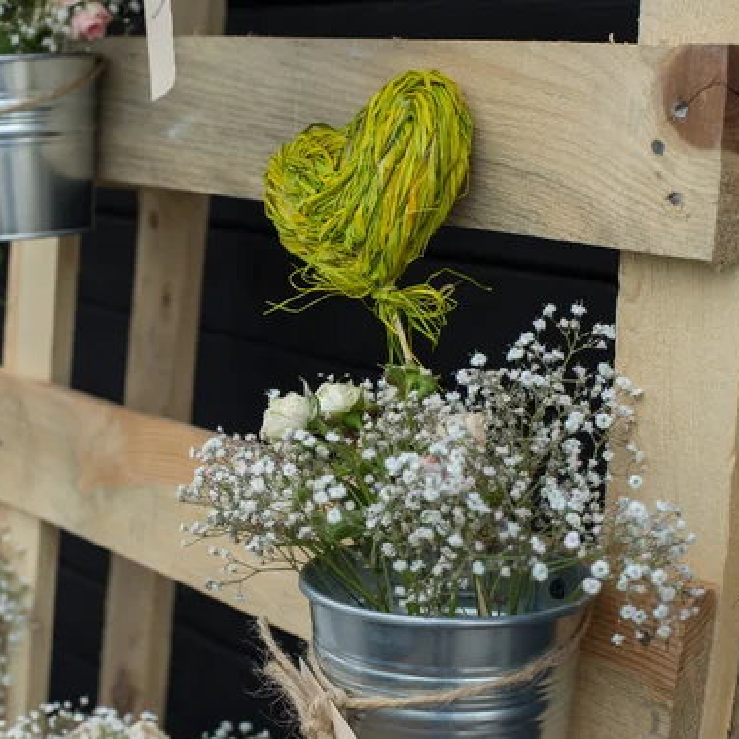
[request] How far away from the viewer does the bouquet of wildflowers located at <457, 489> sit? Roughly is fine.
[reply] Estimated at 114 cm.
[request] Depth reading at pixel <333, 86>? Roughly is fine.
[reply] It's about 130 cm away.
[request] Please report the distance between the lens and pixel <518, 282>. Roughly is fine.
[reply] Looks like 155 cm.
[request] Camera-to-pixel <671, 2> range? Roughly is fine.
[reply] 118 cm from the camera.
